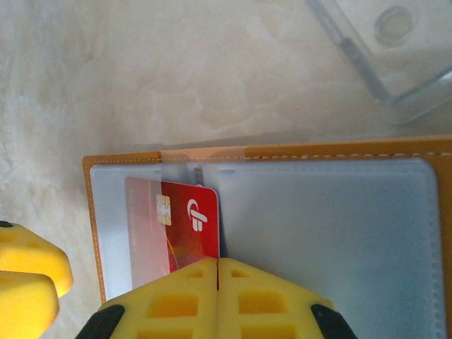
Input: Tell the distance of the fingers tips to the red card at (173, 216).
Output: ~2.8 centimeters
